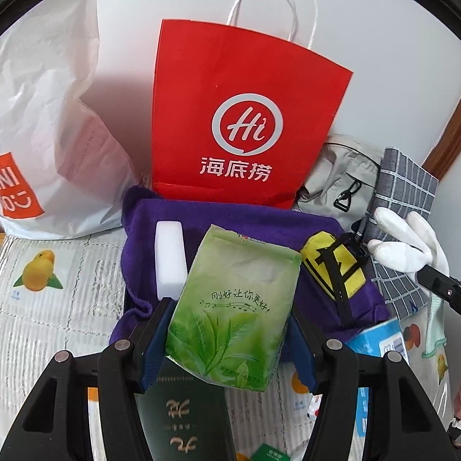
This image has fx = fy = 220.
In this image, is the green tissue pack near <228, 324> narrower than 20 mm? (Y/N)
N
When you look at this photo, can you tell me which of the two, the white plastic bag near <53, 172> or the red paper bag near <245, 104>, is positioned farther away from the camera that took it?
The red paper bag
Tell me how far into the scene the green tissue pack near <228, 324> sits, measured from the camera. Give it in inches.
3.7 in
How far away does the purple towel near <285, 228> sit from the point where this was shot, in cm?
34.7 cm
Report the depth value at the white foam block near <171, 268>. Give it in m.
0.213 m
